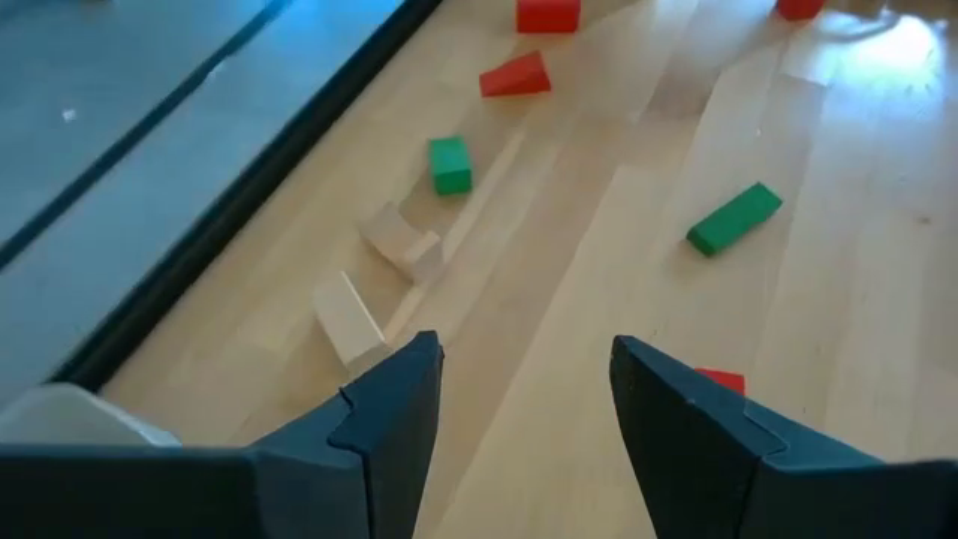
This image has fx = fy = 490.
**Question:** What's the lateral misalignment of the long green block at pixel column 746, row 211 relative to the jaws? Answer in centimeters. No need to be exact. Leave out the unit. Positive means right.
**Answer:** 19

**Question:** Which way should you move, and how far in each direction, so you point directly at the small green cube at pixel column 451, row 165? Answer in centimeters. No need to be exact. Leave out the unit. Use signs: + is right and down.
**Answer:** -4, -1

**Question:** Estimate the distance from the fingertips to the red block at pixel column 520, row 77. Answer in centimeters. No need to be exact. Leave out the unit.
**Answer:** 39

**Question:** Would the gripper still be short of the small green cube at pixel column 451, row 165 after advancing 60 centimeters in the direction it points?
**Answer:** Nope

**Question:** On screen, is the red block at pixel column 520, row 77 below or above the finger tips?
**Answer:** Above

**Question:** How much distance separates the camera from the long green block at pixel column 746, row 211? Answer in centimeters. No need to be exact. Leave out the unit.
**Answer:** 37

